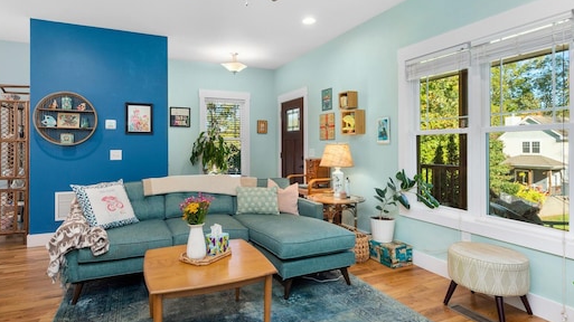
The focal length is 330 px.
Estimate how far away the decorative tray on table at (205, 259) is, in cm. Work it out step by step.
Edge pixels: (179, 259), (231, 253)
Physical span ≈ 35.5 cm
Apparent span = √((231 - 179)² + (259 - 253)²) = 52 px
Distance from the camera = focal length × physical span / apparent span = 330 × 35.5 / 52 = 225.3 cm
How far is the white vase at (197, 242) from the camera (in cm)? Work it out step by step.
Edge pixels: (196, 224), (196, 260)
Physical span ≈ 24.8 cm
Apparent span = 260 - 224 = 36 px
Distance from the camera = focal length × physical span / apparent span = 330 × 24.8 / 36 = 227.3 cm
